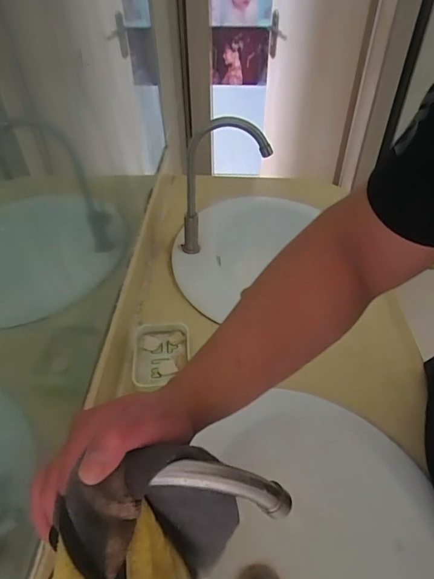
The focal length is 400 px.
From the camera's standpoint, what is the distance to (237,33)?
2.19 metres

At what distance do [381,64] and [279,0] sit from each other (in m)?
0.56

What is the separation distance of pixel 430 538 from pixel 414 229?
0.49m

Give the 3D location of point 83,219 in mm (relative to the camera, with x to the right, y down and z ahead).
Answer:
(-310, -163, 920)

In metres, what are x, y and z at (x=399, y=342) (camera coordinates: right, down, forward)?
(0.311, 0.090, 0.677)

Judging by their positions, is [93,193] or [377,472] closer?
[377,472]

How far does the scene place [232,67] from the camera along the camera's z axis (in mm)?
2394

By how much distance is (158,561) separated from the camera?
0.30 metres

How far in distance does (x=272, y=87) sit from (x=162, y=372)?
5.194ft

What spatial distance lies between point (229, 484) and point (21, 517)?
0.32 meters

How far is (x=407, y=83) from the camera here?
1244 mm

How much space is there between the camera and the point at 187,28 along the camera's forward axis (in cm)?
111.2

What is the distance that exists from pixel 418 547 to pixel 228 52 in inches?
94.16

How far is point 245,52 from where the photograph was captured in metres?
2.07

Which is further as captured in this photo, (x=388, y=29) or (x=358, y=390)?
(x=388, y=29)

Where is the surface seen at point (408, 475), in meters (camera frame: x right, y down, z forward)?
(0.293, 0.284, 0.608)

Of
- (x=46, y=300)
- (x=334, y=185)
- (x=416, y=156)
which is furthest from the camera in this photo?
(x=334, y=185)

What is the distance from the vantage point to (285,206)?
1078 millimetres

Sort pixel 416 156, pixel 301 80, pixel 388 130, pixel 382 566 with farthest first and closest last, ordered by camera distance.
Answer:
pixel 301 80 → pixel 388 130 → pixel 382 566 → pixel 416 156

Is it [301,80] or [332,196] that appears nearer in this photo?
[332,196]

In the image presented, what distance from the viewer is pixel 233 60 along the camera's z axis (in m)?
2.31

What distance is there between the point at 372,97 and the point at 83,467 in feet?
4.92

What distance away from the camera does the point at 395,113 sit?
1316 millimetres
